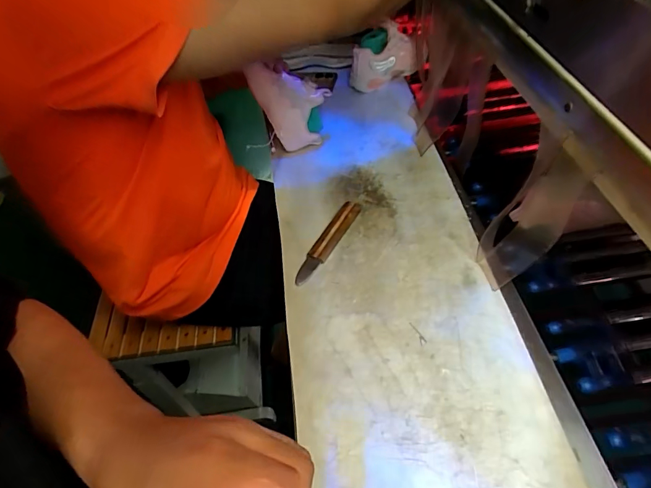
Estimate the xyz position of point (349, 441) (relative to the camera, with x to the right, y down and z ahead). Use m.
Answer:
(0.025, 0.203, 0.420)

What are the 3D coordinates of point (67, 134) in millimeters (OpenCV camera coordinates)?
(-300, -127, 476)

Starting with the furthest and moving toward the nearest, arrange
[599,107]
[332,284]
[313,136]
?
[313,136] → [332,284] → [599,107]

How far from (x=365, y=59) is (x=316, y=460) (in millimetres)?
718

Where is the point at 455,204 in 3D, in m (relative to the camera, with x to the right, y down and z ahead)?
(0.200, -0.062, 0.632)

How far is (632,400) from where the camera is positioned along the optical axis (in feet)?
1.553

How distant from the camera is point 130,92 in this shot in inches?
16.40

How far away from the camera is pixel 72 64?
1.346 ft

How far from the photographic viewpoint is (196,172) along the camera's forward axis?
2.034 ft

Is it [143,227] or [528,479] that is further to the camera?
[143,227]

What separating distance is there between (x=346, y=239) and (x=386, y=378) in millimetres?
214

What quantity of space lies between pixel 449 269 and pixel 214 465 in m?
0.409

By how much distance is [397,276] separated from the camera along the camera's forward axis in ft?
1.821

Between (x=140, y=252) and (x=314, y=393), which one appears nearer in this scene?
(x=314, y=393)

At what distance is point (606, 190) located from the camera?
36.8 cm

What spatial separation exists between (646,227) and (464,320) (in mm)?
225

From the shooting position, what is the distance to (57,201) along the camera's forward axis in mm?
557

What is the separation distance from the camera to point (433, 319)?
0.505 meters

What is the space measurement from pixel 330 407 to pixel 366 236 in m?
0.255

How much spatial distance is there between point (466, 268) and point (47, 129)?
54.2 cm

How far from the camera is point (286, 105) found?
646mm

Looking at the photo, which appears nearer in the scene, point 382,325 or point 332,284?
point 382,325

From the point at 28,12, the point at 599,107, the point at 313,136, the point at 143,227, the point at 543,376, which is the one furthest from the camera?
the point at 313,136
